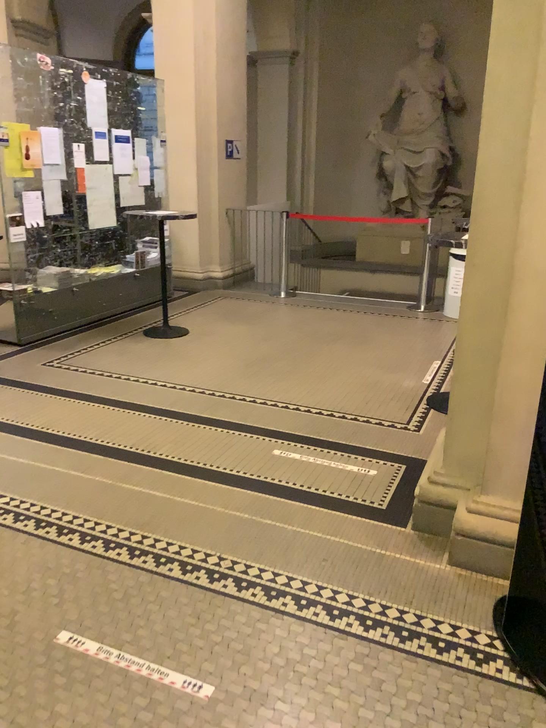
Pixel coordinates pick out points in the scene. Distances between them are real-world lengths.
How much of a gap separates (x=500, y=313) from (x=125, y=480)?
194 cm

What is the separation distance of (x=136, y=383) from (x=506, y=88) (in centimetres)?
308

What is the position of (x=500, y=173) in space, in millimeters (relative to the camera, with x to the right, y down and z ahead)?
(841, -672, 2229)

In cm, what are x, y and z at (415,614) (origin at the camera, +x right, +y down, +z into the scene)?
(51, 91, 214)

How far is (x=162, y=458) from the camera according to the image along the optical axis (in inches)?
129

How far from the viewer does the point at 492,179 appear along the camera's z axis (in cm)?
225

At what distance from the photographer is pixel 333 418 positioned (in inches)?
151

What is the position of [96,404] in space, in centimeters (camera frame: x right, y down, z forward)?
(-116, 32, 401)

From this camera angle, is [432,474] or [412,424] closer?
[432,474]

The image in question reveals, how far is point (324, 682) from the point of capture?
6.16ft

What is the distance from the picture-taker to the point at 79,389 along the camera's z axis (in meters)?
4.24

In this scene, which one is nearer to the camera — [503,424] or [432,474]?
[503,424]

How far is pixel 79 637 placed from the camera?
80.0 inches

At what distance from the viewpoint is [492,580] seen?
2.33 meters

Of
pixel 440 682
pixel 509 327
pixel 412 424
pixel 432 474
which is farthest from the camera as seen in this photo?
pixel 412 424

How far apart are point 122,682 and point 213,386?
2.59m

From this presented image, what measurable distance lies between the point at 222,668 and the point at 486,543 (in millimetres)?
1117

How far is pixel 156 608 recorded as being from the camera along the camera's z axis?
2170 mm

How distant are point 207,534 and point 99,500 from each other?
595 millimetres

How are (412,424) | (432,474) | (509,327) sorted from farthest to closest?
(412,424) > (432,474) > (509,327)

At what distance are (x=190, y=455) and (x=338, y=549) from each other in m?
1.11

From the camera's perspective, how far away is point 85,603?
7.18 ft
